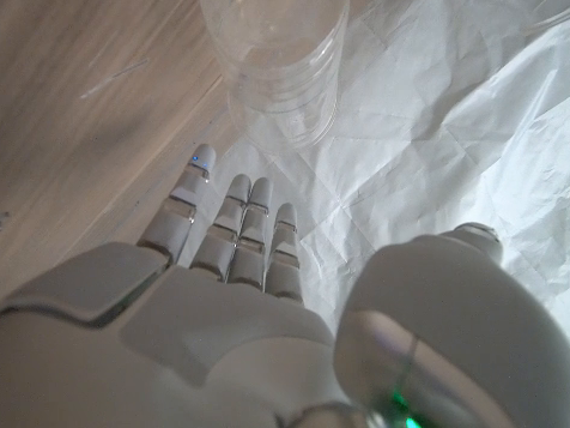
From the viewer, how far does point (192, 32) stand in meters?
0.152

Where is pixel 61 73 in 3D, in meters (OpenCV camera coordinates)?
(-0.089, -0.052, 0.101)

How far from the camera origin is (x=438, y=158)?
0.561 metres

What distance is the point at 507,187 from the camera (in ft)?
1.911

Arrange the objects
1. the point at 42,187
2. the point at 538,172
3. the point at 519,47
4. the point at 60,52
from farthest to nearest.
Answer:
the point at 538,172, the point at 519,47, the point at 42,187, the point at 60,52

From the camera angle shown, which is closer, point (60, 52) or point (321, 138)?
point (60, 52)

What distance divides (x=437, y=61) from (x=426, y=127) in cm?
10.9

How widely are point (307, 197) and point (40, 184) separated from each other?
48.8 centimetres

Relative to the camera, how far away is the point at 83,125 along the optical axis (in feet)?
0.443

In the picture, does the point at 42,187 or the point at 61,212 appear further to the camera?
the point at 61,212

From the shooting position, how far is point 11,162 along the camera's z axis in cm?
11.4

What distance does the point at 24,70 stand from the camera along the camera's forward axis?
88 millimetres

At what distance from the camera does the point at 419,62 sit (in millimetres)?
536

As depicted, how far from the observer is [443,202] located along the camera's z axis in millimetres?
568

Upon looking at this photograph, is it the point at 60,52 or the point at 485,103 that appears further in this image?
the point at 485,103

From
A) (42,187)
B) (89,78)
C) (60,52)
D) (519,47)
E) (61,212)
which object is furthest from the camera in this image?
(519,47)

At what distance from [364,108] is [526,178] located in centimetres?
35.7

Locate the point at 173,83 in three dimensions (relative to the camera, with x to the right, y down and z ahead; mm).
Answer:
(-77, -82, 178)

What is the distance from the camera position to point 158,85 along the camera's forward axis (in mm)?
166

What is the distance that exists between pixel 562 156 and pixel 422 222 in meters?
0.290

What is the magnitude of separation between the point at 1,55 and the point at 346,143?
21.33 inches

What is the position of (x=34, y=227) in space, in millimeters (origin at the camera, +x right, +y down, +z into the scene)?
(-178, 9, 174)

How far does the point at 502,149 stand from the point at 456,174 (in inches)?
3.31
